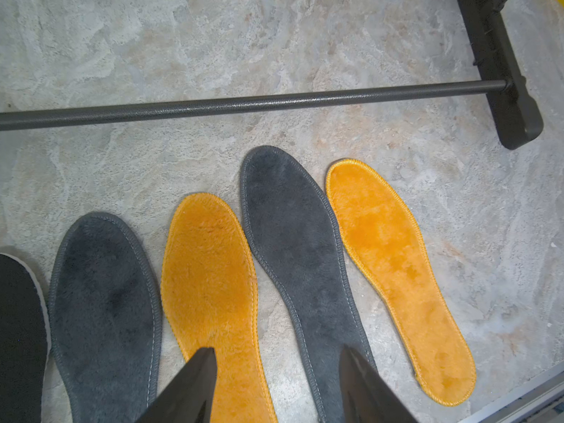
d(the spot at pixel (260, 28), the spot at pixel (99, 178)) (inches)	8.7
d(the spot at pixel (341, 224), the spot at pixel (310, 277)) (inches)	2.3
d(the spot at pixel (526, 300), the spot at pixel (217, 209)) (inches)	13.2
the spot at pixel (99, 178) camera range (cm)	21.0
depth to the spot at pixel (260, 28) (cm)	26.9
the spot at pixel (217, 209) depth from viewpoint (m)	0.217
